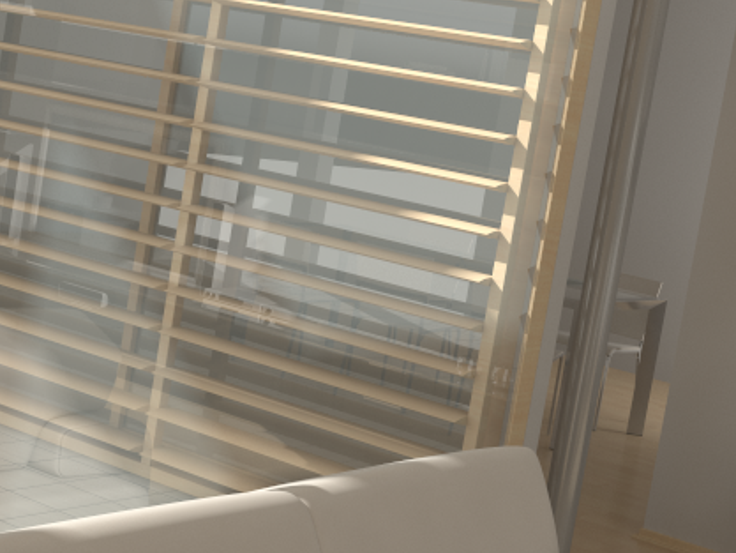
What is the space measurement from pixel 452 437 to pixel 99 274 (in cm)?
167

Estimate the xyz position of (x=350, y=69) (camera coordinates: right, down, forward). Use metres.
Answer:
(-0.04, -0.53, 4.05)

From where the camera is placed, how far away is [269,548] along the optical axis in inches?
110

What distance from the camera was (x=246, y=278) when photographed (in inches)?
153

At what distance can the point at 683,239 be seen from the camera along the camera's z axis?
1025 centimetres

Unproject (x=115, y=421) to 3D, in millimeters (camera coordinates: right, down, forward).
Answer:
(-574, 330, 3629)

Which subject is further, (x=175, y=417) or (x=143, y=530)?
(x=175, y=417)

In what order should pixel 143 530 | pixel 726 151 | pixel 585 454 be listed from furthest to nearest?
1. pixel 726 151
2. pixel 585 454
3. pixel 143 530

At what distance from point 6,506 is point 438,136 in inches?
65.7

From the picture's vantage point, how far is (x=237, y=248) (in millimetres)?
3843

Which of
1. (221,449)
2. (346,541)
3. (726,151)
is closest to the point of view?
(346,541)

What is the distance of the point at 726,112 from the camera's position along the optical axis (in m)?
6.04

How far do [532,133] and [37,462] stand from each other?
6.68 ft

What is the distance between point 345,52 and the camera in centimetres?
402

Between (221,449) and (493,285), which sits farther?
(493,285)

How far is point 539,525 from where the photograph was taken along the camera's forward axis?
11.5 ft

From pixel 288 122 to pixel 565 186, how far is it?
1.45m

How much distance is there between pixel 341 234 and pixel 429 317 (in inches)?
21.5

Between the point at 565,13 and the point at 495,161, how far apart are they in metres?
0.56

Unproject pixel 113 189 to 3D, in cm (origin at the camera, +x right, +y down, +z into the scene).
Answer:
(-55, -19, 347)

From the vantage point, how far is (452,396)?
4791 mm

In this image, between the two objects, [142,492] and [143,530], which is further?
[142,492]

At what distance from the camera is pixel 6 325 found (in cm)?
331
